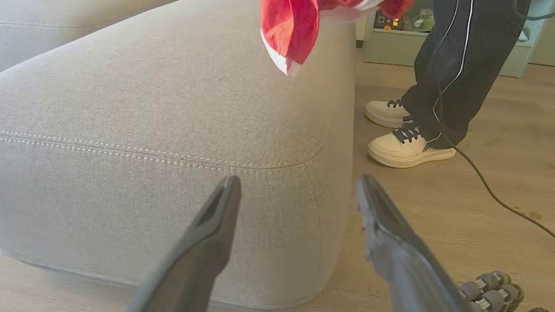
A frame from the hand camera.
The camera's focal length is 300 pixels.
Looking at this photo, what's the depth of the point at (406,161)? (Unit: cm) Round it.
Answer: 85cm.
What's the depth of the point at (244,159) in this frame? (Unit: cm) Round it.
Answer: 32cm.
Quick one: how much further out is the point at (545,226) than the point at (79,245)? (Unit: cm) Round it.
Answer: 26cm.
Which has the larger distance to the camera, the point at (90,264) or the point at (499,258)?
Answer: The point at (499,258).
If I'm looking through this camera, how far away is the point at (536,68)? (Unit: cm) Round it.
Answer: 149cm.
